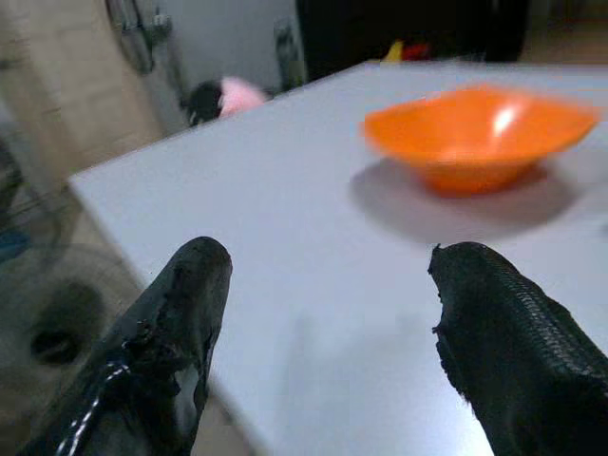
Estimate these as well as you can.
Q1. What's the range from the camera to the spot at pixel column 393, row 439? Roughly is fine. Use a full sentence.
A1. The range from the camera to the spot at pixel column 393, row 439 is 8 inches.

Q2. What distance is the shallow orange plastic bowl seen at column 480, row 133 from the camera at? Roughly is fine. Use a full sentence.
A2. The z-distance from the camera to the shallow orange plastic bowl seen at column 480, row 133 is 16 inches.

Q3. Give an estimate of the distance between the spot at pixel column 393, row 439 and the shallow orange plastic bowl seen at column 480, row 133. Roughly is fine. Use a full sentence.
A3. The distance from the spot at pixel column 393, row 439 to the shallow orange plastic bowl seen at column 480, row 133 is 13 inches.

Q4. depth of the spot at pixel column 189, row 377
Roughly is fine. Use a full sentence.
A4. In camera coordinates, the spot at pixel column 189, row 377 has a depth of 3 inches.

Q5. The spot at pixel column 201, row 378 — depth? Roughly is fine. Use a full sentence.
A5. The distance between the lens and the spot at pixel column 201, row 378 is 3 inches.

Q6. Please compare the spot at pixel column 557, row 208 and the spot at pixel column 285, row 334 and say which is nearer to the camera. Use a full sentence.
A6. Looking at the spot at pixel column 557, row 208 and the spot at pixel column 285, row 334, the camera sits closer to the spot at pixel column 285, row 334.

Q7. Estimate the real-world distance between the spot at pixel column 189, row 377 and the spot at pixel column 557, row 208. Roughly is fine. Use a full sentence.
A7. distance from the spot at pixel column 189, row 377 to the spot at pixel column 557, row 208 is roughly 14 inches

Q8. i need the depth for the spot at pixel column 487, row 303
Roughly is fine. Use a full sentence.
A8. From where the picture was taken, the spot at pixel column 487, row 303 is about 3 inches away.

